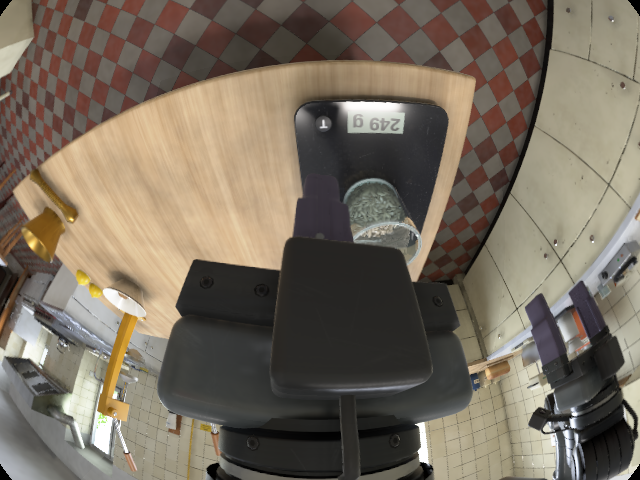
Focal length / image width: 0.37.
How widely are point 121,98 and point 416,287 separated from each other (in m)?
1.551

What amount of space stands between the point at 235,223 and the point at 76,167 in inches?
12.88

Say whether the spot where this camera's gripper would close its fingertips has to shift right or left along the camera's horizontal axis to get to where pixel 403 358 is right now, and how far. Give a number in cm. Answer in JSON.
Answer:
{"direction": "right", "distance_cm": 1.6}

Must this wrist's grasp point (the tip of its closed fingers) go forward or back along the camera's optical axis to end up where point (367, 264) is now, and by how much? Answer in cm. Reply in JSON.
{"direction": "back", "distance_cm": 10.1}

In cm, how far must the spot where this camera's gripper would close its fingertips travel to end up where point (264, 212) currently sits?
18.8

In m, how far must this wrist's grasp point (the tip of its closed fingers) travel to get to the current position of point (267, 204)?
0.177

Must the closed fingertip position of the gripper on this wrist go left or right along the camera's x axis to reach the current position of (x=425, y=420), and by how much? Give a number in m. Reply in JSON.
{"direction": "right", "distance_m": 0.031}

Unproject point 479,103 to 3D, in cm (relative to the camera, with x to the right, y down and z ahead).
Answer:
(82.8, -70.8, 87.9)

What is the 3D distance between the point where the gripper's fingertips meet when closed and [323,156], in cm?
11.0

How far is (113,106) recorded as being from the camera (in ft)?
2.664

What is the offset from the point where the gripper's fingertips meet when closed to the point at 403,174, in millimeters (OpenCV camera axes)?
(100, -46, 107)

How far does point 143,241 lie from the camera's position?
0.366 meters

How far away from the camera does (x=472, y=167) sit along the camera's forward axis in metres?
1.158

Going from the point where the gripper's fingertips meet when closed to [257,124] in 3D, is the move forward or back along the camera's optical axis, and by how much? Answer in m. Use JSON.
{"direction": "forward", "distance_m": 0.080}

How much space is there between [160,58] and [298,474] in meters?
1.370

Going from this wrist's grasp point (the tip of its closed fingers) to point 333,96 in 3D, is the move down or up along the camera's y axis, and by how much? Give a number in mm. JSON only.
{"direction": "up", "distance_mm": 118}

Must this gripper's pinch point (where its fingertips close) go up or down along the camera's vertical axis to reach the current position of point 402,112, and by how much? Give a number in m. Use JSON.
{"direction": "up", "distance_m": 0.099}

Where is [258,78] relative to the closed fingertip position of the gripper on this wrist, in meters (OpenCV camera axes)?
(-0.063, -0.134, 0.042)

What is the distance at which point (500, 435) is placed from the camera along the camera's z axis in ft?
4.102

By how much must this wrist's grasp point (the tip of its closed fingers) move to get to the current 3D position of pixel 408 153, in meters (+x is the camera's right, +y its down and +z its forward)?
(0.101, -0.066, 0.087)
